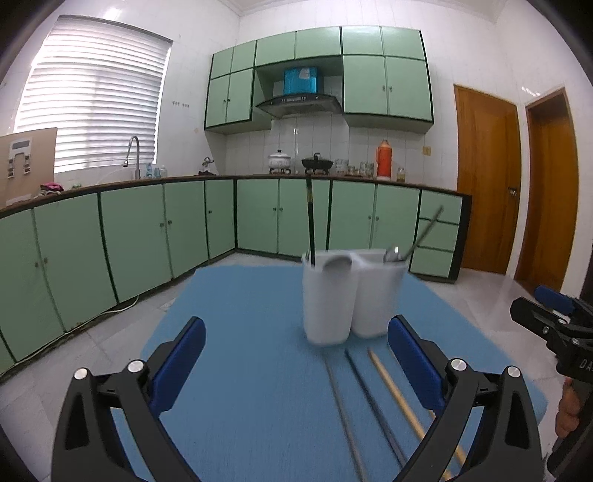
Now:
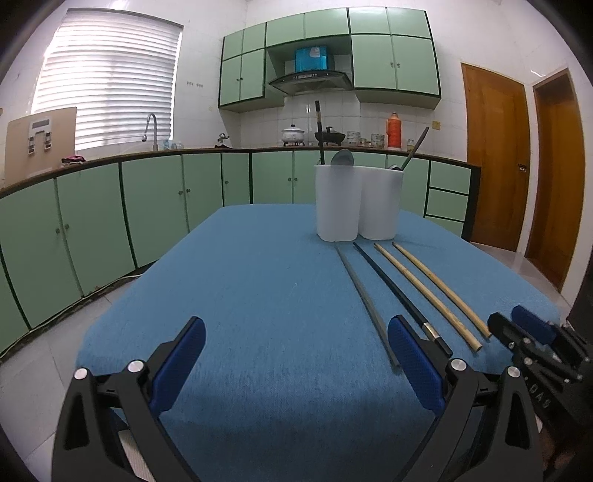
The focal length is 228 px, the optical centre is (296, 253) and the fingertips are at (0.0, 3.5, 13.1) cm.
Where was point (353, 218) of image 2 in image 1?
[345, 318]
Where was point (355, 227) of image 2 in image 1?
[347, 325]
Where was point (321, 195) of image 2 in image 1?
[311, 297]
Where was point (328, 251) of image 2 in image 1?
[316, 366]
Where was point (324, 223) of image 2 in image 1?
[312, 327]
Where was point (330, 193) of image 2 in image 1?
[320, 298]
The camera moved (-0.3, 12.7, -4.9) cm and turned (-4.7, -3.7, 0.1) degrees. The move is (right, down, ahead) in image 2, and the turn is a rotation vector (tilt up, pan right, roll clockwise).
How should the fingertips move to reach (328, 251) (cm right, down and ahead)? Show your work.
In image 1: (316, 366)
Lens distortion: too large to triangulate
Estimated depth: about 32.9 cm
Right of the camera = (x - centre x) * depth / focal length = (328 - 296) * 32.9 / 228 = 4.6 cm
Down from the camera = (y - centre y) * depth / focal length = (251 - 253) * 32.9 / 228 = -0.3 cm
From the fingertips = (right, down, depth) - fingertips = (4.6, -0.3, 32.9) - (0.0, 3.5, 13.1) = (4.6, -3.8, 19.8) cm
If I closed now, would that point be between the fingertips? no
